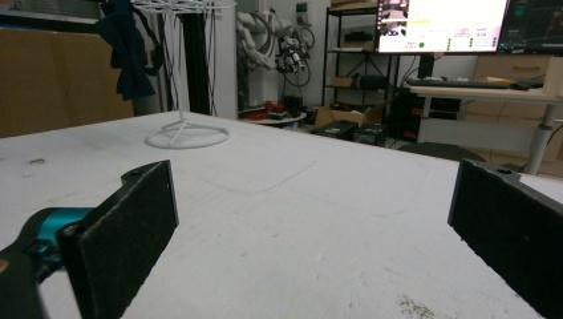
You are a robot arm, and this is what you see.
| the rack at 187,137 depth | 49 cm. |
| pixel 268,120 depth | 311 cm. |
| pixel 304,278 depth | 18 cm. |
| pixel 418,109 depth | 258 cm. |
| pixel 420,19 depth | 148 cm. |
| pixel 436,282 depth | 18 cm. |
